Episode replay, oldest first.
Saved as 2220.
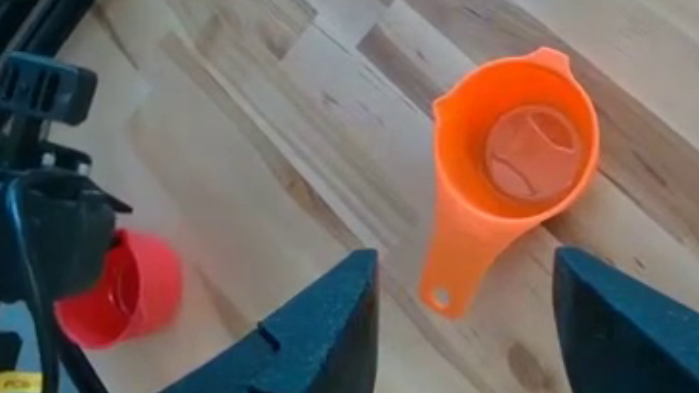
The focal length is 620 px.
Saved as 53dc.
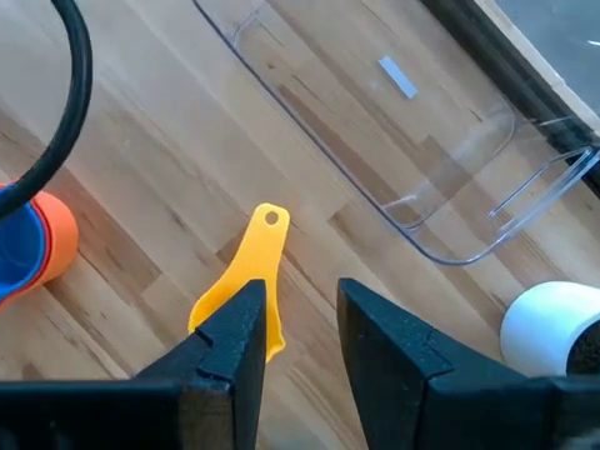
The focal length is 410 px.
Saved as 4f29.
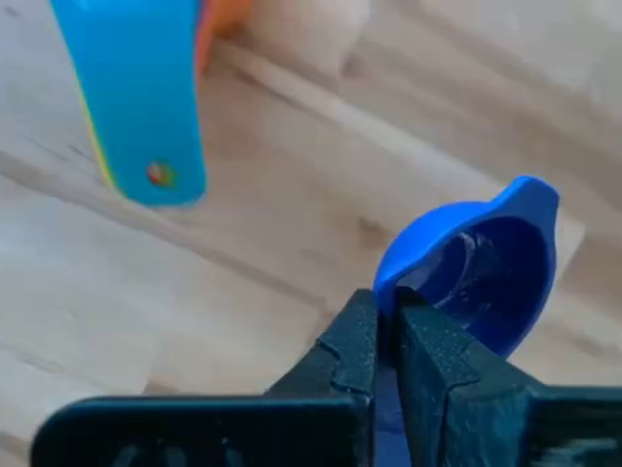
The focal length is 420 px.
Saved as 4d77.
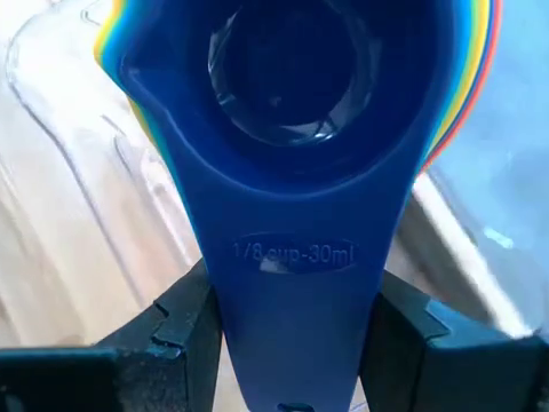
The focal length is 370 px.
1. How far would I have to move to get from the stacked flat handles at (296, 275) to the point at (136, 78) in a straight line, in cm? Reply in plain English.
I'd say 5.0 cm.
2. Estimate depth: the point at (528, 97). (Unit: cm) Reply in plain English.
Maybe 29.9 cm.
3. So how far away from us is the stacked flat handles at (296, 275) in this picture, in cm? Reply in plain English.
Roughly 7.8 cm from the viewpoint.
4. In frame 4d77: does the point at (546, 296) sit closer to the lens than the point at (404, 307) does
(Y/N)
N
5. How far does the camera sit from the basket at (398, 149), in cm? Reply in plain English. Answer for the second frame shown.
Estimated at 35.3 cm.
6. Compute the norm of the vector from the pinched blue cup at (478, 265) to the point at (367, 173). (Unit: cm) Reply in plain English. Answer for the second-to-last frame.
About 8.7 cm, straight-line.
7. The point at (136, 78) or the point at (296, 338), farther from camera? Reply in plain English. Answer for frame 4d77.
The point at (296, 338) is deeper.
